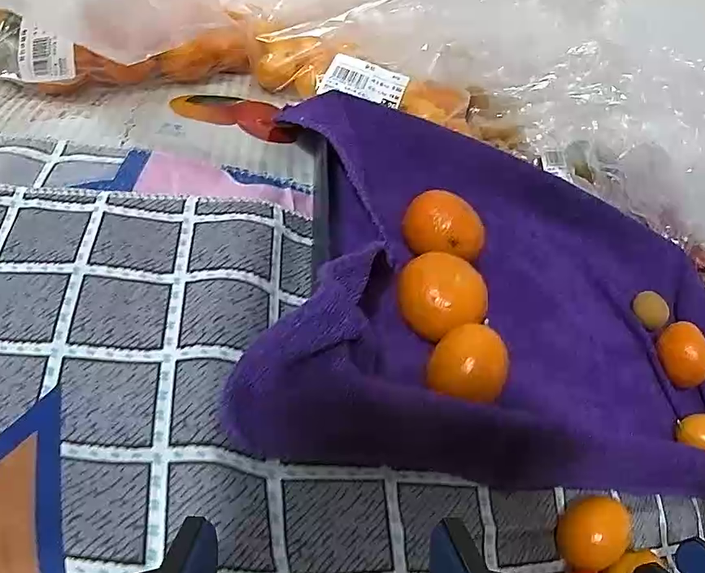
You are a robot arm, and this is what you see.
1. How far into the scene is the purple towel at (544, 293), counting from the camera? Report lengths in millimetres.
The depth is 285 millimetres.
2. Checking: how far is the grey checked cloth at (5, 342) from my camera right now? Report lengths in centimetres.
Roughly 15.0 centimetres from the viewpoint.
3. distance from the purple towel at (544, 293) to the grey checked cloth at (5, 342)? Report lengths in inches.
That's roughly 10.8 inches.
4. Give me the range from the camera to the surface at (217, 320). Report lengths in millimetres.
The surface at (217, 320) sits about 180 millimetres away.
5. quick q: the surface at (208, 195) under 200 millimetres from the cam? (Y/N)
N
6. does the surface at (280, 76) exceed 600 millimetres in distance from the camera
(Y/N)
N
